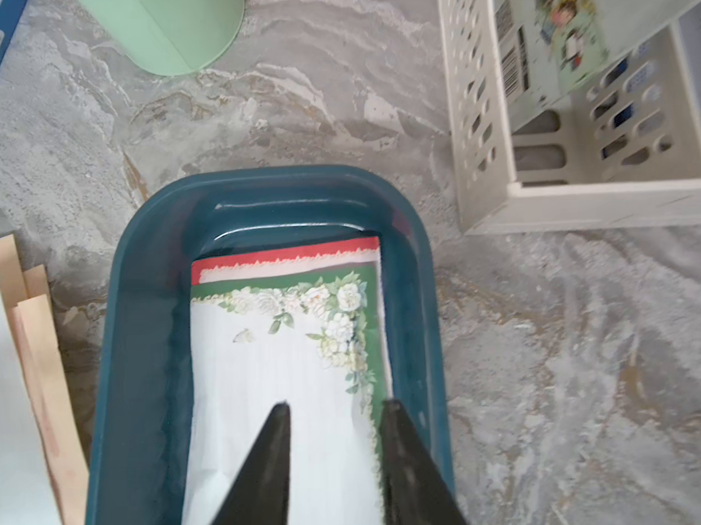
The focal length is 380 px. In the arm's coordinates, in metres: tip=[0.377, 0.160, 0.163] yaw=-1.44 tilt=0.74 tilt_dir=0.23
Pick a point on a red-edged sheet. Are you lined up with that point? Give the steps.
Red-edged sheet: pixel (288, 255)
Spot straight below the gripper: (365, 365)
Gap right in the image ≈ -0.049 m
Gap up in the image ≈ 0.063 m
Image right, in the arm's axes = (cos(yaw), sin(yaw)) = (cos(-1.44), sin(-1.44)) = (0.130, -0.991)
Image up, in the arm's axes = (-sin(yaw), cos(yaw)) = (0.991, 0.130)
Move = gap right * image right + gap up * image up = -0.049 * (0.130, -0.991) + 0.063 * (0.991, 0.130) = (0.056, 0.057) m
Goal = tip + move = (0.377, 0.160) + (0.056, 0.057) = (0.433, 0.217) m
Length of the move = sqrt(0.056^2 + 0.057^2) = 0.080 m
Lined up (within 0.02 m)? 0.080 >= 0.02, so no
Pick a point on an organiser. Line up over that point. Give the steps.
Organiser: pixel (477, 109)
Spot straight below the gripper: (365, 365)
Gap right in the image ≈ 0.067 m
Gap up in the image ≈ 0.130 m
Image right, in the arm's axes = (cos(yaw), sin(yaw)) = (cos(-1.44), sin(-1.44)) = (0.130, -0.991)
Image up, in the arm's axes = (-sin(yaw), cos(yaw)) = (0.991, 0.130)
Move = gap right * image right + gap up * image up = 0.067 * (0.130, -0.991) + 0.130 * (0.991, 0.130) = (0.138, -0.049) m
Goal = tip + move = (0.377, 0.160) + (0.138, -0.049) = (0.515, 0.111) m
Length of the move = sqrt(0.138^2 + (-0.049)^2) = 0.146 m
Lined up before the move (within 0.02 m)? 0.146 >= 0.02, so no
